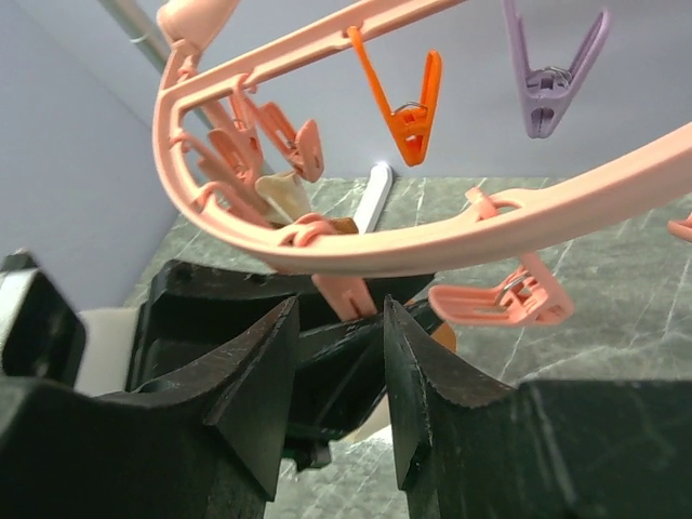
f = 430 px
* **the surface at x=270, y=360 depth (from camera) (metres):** 0.11
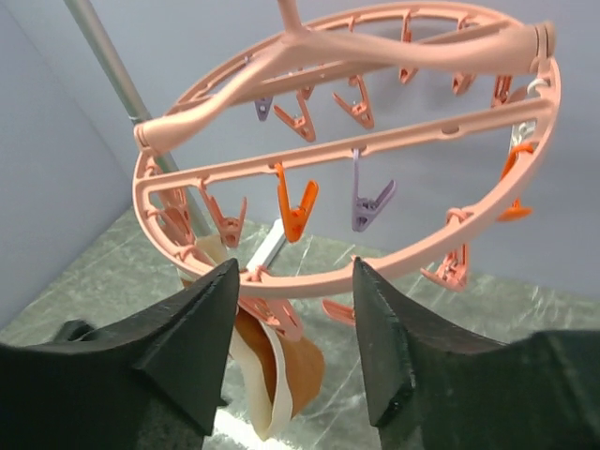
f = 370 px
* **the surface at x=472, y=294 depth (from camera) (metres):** 0.59
